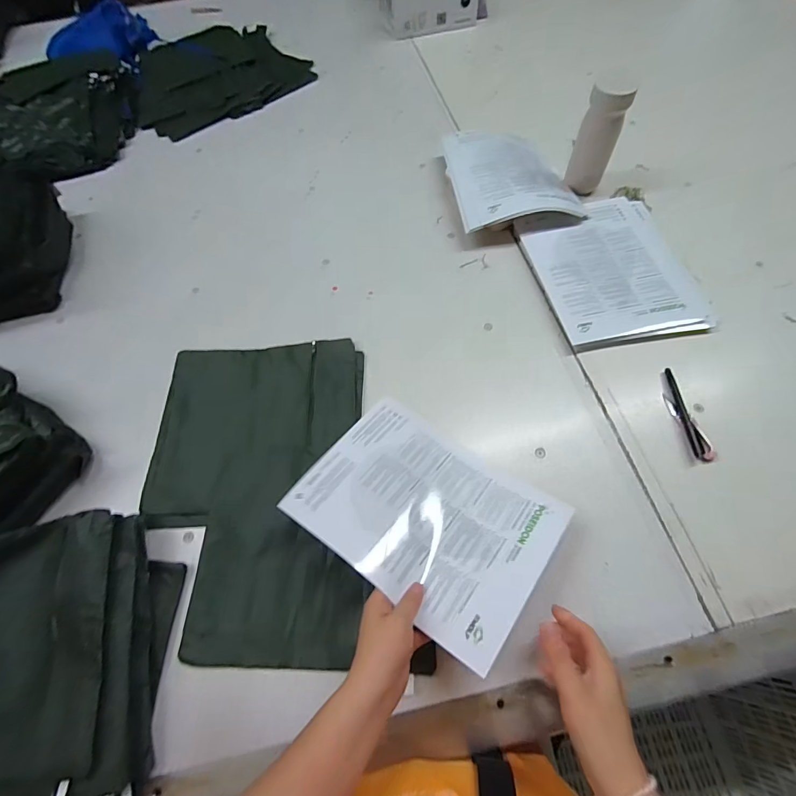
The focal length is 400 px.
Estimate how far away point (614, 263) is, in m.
0.664
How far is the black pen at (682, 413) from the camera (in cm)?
55.6
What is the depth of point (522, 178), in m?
0.747
